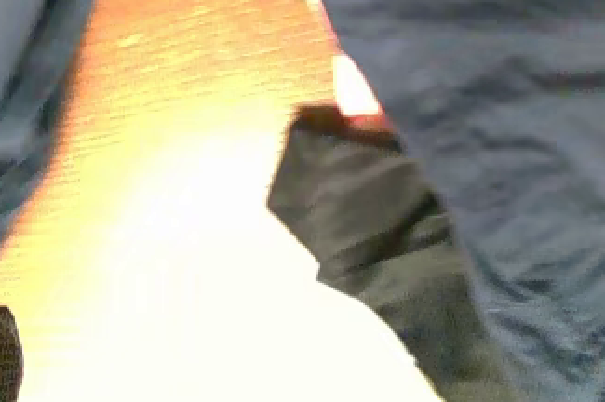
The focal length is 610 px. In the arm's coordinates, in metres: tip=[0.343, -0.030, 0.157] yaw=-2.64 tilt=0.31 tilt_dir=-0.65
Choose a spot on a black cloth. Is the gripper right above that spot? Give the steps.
Black cloth: at (352, 201)
Going straight down, the gripper lands at: (364, 167)
Error right in the image ~ -0.005 m
Error up in the image ~ -0.015 m
Image right, in the arm's axes = (cos(yaw), sin(yaw)) = (cos(-2.64), sin(-2.64)) = (-0.877, -0.481)
Image up, in the arm's axes = (-sin(yaw), cos(yaw)) = (0.481, -0.877)
Move = error right * image right + error up * image up = -0.005 * (-0.877, -0.481) + (-0.015) * (0.481, -0.877) = (-0.003, 0.016) m
Target = tip + move = (0.343, -0.030) + (-0.003, 0.016) = (0.340, -0.014) m
Length of the move = sqrt((-0.003)**2 + 0.016**2) = 0.016 m
Lined up (within 0.02 m)? 0.016 < 0.02, so yes
